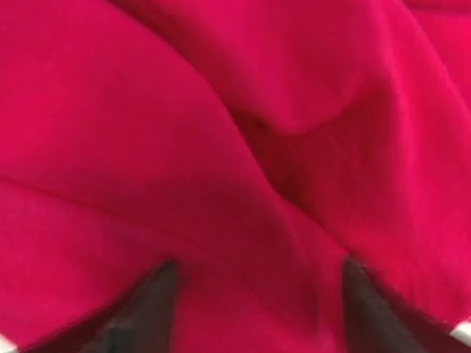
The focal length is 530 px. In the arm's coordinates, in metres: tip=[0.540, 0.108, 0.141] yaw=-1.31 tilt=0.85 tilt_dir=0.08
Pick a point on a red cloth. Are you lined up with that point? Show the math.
Red cloth: pixel (88, 82)
Where the gripper would land if lowered vertically: (255, 273)
Error right in the image: about -0.042 m
Error up in the image: about 0.047 m
Image right, in the arm's axes = (cos(yaw), sin(yaw)) = (cos(-1.31), sin(-1.31)) = (0.258, -0.966)
Image up, in the arm's axes = (-sin(yaw), cos(yaw)) = (0.966, 0.258)
Move = error right * image right + error up * image up = -0.042 * (0.258, -0.966) + 0.047 * (0.966, 0.258) = (0.035, 0.053) m
New position = tip + move = (0.540, 0.108) + (0.035, 0.053) = (0.575, 0.161) m
Length of the move = sqrt(0.035^2 + 0.053^2) = 0.064 m
Lined up (within 0.02 m)? 0.064 >= 0.02, so no
